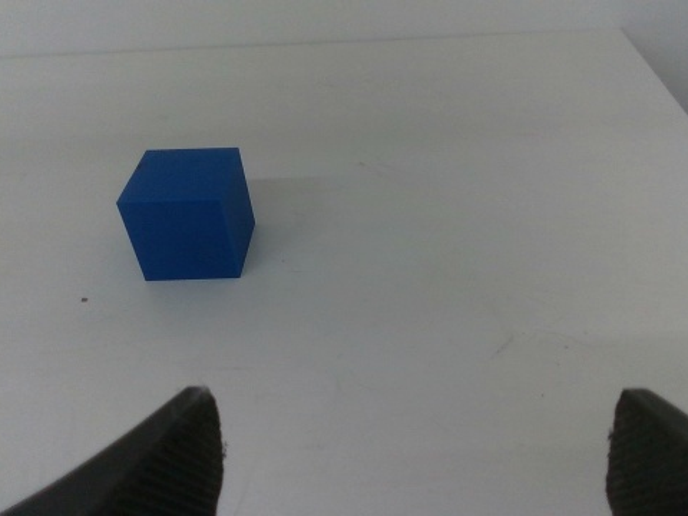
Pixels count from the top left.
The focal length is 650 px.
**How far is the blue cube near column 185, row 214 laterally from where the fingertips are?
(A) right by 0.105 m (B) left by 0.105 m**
(B) left by 0.105 m

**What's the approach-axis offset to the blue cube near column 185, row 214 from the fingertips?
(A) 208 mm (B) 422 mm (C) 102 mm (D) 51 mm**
(A) 208 mm

